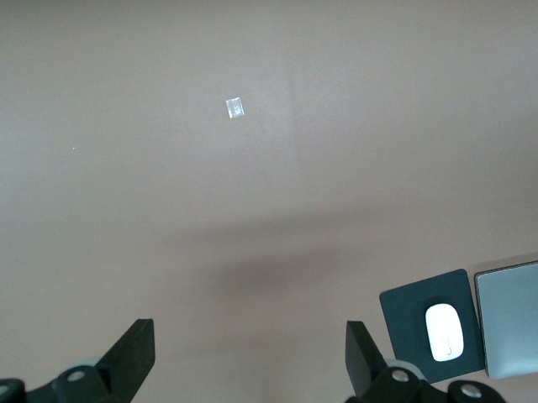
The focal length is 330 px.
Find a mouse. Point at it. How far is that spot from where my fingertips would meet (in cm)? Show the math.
Where the fingertips would meet: at (251, 328), depth ≈ 16.4 cm
Mouse: at (445, 332), depth ≈ 57.8 cm
Ahead = object depth − fingertip depth = 57.8 − 16.4 = 41.4 cm
Right of the fingertips ≈ 32.0 cm
Down from the fingertips ≈ 16.5 cm
Total distance = √(ahead² + right² + down²) = √(41.4² + 32.0² + 16.5²) = 54.9 cm
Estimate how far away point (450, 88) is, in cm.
52.9
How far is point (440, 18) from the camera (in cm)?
51.2
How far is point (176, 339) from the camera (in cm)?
59.7
